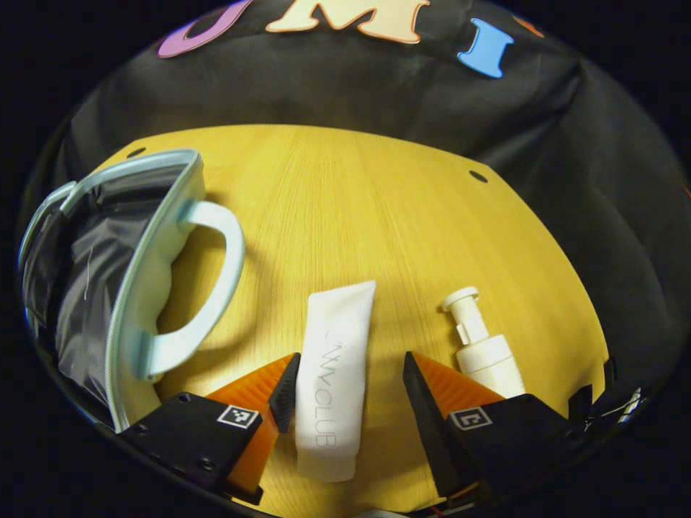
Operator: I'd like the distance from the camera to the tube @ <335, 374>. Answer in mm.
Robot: 120 millimeters
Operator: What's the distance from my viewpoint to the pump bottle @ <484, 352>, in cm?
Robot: 13.7 centimeters
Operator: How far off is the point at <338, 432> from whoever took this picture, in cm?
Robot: 9.6 centimeters
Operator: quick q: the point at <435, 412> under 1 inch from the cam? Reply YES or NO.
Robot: NO
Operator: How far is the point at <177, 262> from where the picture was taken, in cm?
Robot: 17.5 centimeters
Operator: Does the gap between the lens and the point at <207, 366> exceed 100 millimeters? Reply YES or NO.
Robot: YES
